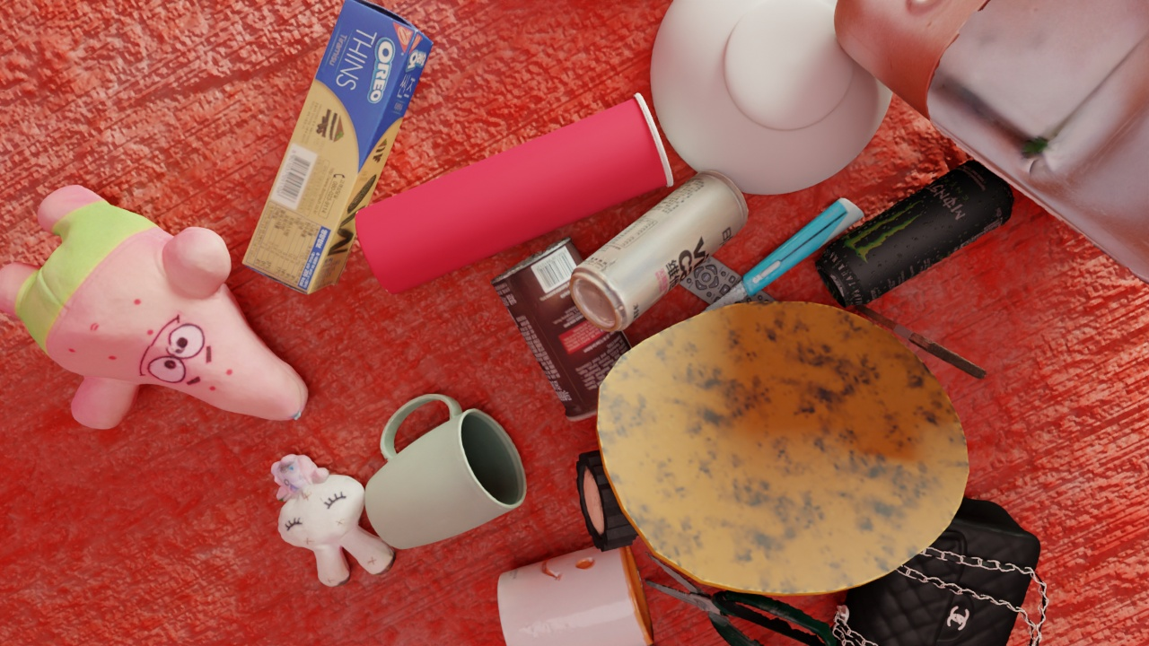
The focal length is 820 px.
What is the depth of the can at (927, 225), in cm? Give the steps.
Edges: (826, 287), (1005, 181)
Real size across the line of sight ~ 15.2 cm
Apparent size = sqrt((1005 - 826)**2 + (287 - 181)**2) = 208 px
Distance = focal length * real size / apparent size = 820 * 15.2 / 208 = 59.9 cm
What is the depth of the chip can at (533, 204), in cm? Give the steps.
Edges: (364, 256), (659, 136)
Real size across the line of sight ~ 23.1 cm
Apparent size = sqrt((659 - 364)**2 + (256 - 136)**2) = 318 px
Distance = focal length * real size / apparent size = 820 * 23.1 / 318 = 59.6 cm
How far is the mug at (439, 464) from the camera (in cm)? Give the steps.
Edges: (366, 484), (526, 483)
Real size across the line of sight ~ 12.4 cm
Apparent size = sqrt((526 - 366)**2 + (484 - 483)**2) = 160 px
Distance = focal length * real size / apparent size = 820 * 12.4 / 160 = 63.5 cm
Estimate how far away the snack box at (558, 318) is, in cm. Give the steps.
Edges: (511, 267), (594, 413)
Real size across the line of sight ~ 12.5 cm
Apparent size = sqrt((594 - 511)**2 + (413 - 267)**2) = 168 px
Distance = focal length * real size / apparent size = 820 * 12.5 / 168 = 61.0 cm
